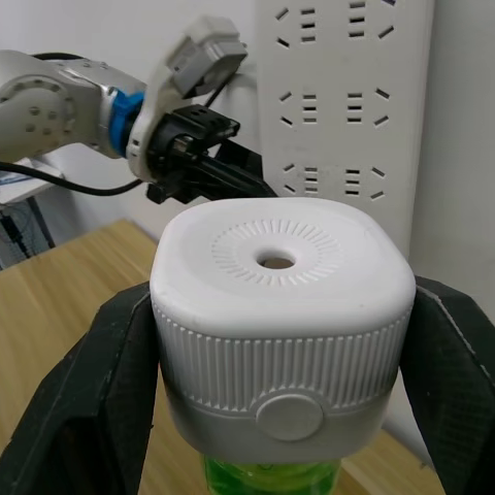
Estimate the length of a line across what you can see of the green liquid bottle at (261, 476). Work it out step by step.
Actual size ~ 3.3 cm
Edge pixels: (205, 475), (336, 478)
Size in the image = sqrt((336 - 205)**2 + (478 - 475)**2) = 131 px
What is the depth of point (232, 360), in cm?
7.2
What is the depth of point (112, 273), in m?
0.608
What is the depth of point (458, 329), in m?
0.068
